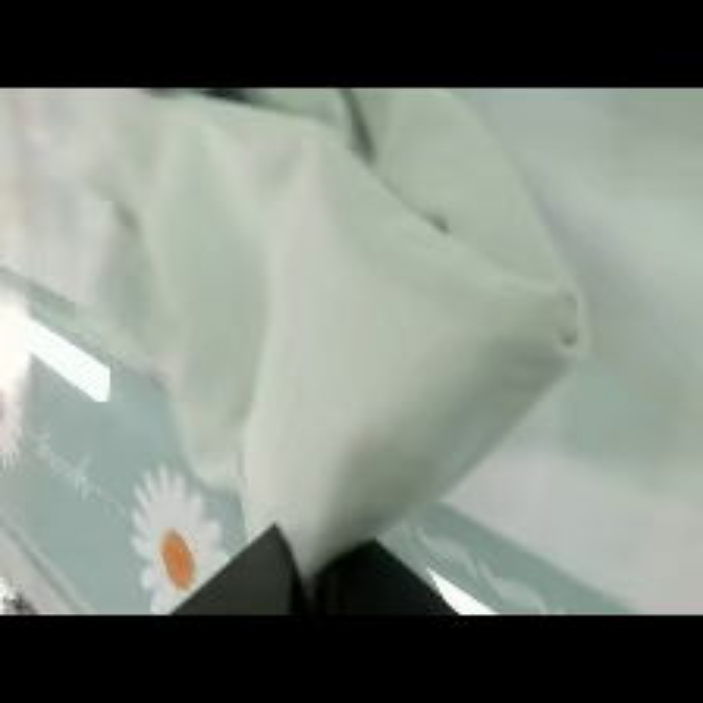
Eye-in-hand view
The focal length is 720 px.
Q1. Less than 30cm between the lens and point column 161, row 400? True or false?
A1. False

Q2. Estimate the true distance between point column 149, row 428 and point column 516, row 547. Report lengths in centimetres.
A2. Around 29.0cm, point to point.

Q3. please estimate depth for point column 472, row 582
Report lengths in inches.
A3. Its depth is about 11.9in.

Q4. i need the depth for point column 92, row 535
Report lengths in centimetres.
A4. 60.2cm.

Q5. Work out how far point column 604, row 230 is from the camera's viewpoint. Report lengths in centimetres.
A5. Maybe 23.0cm.

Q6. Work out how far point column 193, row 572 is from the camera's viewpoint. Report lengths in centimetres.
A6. Roughly 48.1cm from the viewpoint.

